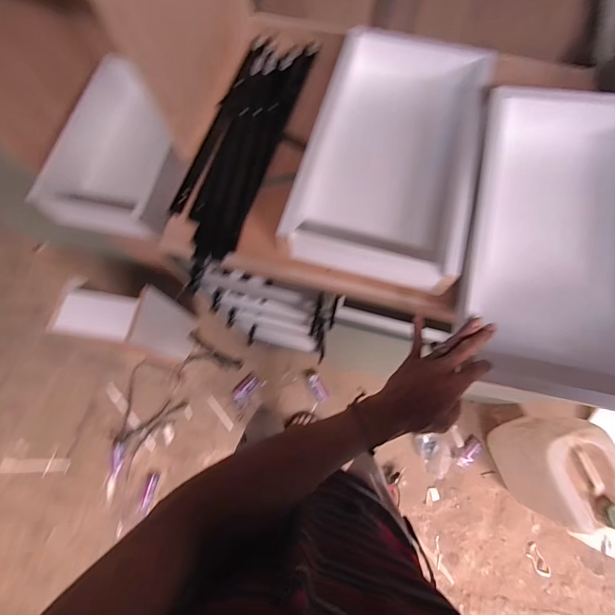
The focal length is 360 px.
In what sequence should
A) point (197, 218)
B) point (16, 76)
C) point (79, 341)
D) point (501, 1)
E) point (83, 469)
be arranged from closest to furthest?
1. point (197, 218)
2. point (16, 76)
3. point (501, 1)
4. point (83, 469)
5. point (79, 341)

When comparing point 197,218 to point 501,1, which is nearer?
point 197,218

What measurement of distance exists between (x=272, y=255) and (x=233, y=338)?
3.123ft

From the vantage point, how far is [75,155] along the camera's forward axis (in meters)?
0.941

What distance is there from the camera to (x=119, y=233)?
46.27 inches

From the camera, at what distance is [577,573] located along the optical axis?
1271 mm

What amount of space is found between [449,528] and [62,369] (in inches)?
65.13

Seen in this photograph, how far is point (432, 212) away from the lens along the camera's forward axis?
23.43 inches

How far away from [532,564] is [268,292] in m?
1.364

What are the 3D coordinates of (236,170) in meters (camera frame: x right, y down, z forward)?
(-0.129, -0.252, 0.648)

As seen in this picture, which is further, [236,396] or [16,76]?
[236,396]

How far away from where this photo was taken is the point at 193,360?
1.516 metres

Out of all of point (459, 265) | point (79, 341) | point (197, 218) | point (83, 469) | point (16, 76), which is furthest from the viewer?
point (79, 341)

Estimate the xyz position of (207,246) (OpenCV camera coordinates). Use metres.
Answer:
(-0.165, -0.104, 0.598)

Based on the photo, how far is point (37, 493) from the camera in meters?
1.434

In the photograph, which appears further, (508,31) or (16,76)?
(508,31)

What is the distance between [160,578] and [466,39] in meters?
1.595

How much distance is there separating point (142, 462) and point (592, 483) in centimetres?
149.6

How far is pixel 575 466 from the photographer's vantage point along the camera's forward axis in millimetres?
988

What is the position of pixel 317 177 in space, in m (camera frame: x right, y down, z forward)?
(0.019, -0.225, 0.608)

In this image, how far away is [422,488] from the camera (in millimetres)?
1347

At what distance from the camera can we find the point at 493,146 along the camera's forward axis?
1.753ft

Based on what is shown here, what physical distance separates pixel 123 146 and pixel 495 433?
62.29 inches
